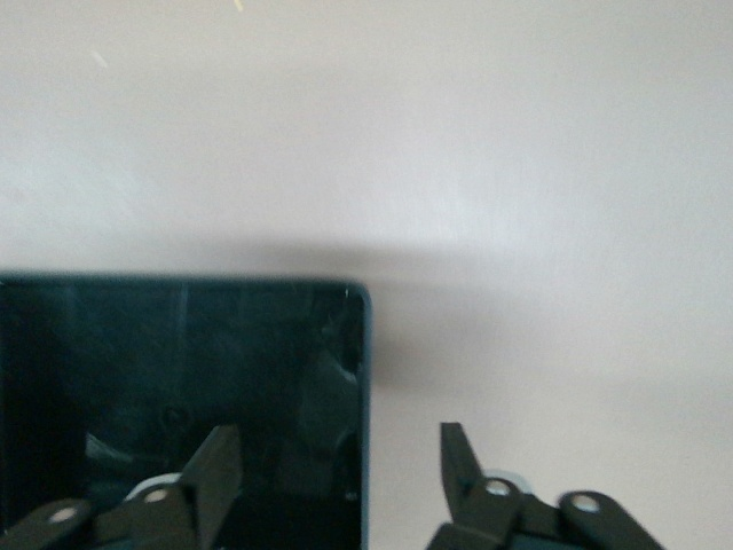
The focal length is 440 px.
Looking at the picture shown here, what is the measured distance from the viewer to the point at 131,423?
301 millimetres

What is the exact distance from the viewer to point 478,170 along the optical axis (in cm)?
31.7

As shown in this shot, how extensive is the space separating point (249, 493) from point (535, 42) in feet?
1.225

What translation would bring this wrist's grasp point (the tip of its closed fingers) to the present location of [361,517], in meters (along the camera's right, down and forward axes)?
(0.005, 0.104, 0.137)

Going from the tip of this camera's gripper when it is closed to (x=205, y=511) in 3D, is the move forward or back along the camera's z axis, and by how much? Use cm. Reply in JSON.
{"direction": "back", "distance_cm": 4.4}

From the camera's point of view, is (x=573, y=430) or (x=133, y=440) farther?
(x=573, y=430)

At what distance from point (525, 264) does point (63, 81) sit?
1.232 feet

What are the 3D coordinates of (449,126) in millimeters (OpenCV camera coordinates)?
(57, -107, 316)

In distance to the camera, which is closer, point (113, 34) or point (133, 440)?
point (133, 440)

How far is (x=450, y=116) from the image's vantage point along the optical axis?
316 millimetres

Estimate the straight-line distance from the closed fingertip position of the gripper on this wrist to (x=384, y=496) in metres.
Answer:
0.208

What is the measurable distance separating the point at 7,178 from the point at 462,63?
0.361 metres

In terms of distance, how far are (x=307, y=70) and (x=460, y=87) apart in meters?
0.112

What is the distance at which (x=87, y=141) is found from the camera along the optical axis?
339mm

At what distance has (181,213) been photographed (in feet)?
1.105

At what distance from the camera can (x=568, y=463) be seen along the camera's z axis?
0.326m

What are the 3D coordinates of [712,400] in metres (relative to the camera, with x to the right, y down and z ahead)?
(0.246, 0.088, 0.314)

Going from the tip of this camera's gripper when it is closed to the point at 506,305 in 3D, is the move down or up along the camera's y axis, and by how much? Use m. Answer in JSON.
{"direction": "up", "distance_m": 0.039}

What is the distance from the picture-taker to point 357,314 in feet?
0.948

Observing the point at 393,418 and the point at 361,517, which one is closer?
the point at 361,517

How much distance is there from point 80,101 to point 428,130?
0.267 meters

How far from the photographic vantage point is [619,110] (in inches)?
12.05

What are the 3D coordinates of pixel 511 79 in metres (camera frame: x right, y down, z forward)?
(0.100, -0.139, 0.311)

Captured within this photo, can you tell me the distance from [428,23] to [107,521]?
33.7 cm

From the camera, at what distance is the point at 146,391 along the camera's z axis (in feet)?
0.974
